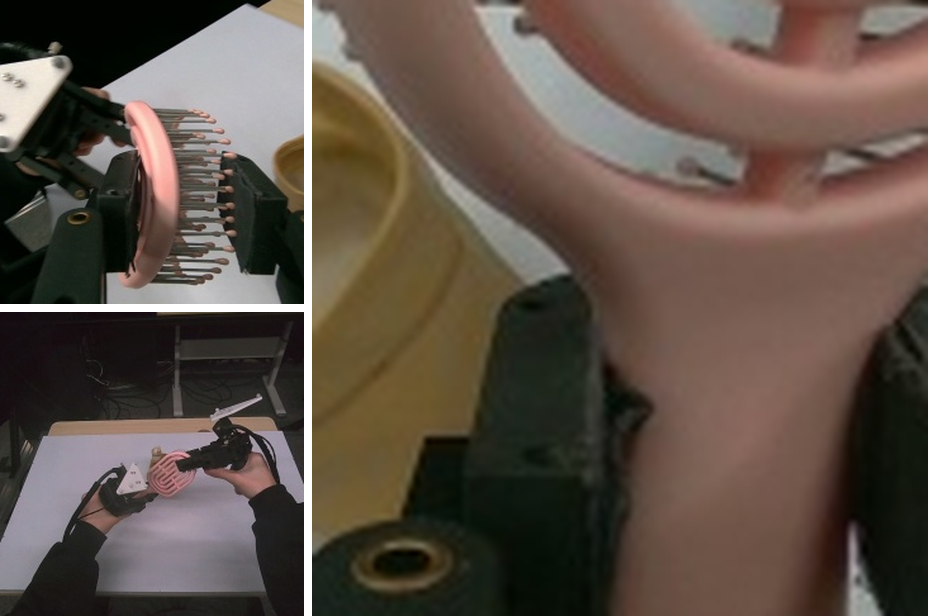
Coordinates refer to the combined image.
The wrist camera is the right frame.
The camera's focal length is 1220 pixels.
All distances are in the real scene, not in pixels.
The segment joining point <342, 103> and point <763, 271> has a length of 15 cm.
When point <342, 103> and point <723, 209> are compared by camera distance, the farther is point <342, 103>.
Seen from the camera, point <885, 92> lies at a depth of 7 cm.
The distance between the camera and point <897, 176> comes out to 8 cm.
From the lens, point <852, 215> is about 8 cm away.
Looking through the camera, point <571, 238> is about 8 cm away.
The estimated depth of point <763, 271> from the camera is 8 cm.
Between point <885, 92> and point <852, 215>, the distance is 1 cm.
